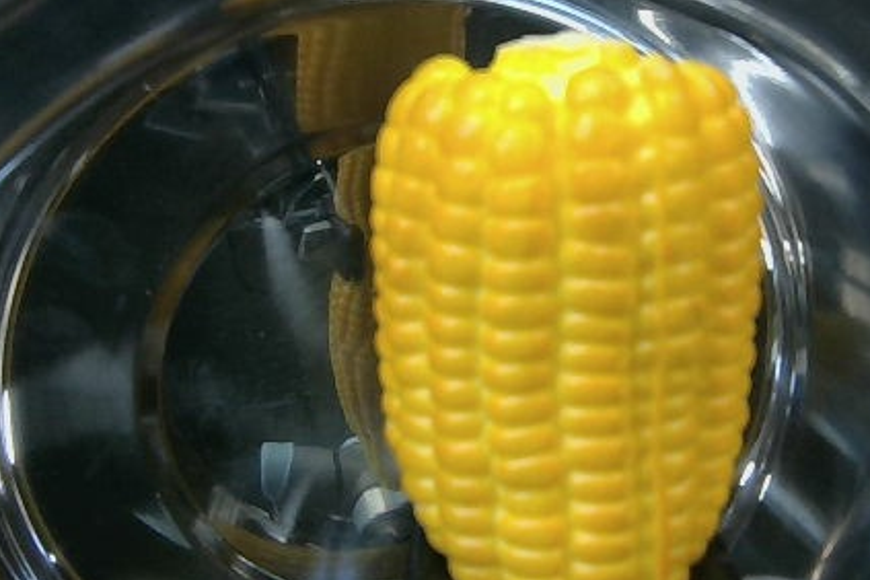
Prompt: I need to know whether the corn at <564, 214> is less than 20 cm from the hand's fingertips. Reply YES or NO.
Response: YES

